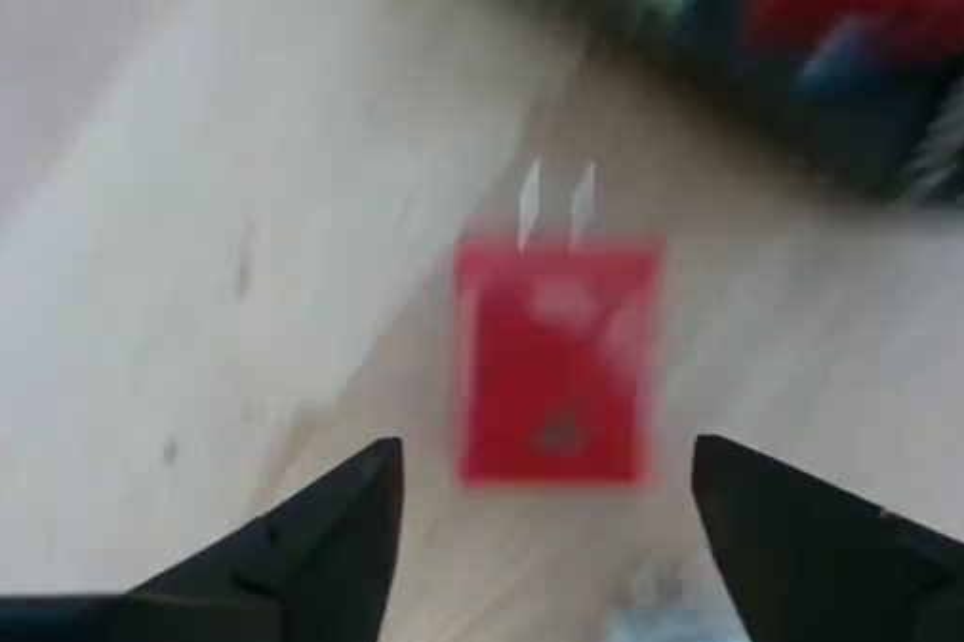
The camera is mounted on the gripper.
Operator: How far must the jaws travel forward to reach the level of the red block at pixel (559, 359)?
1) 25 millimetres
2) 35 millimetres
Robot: 2) 35 millimetres
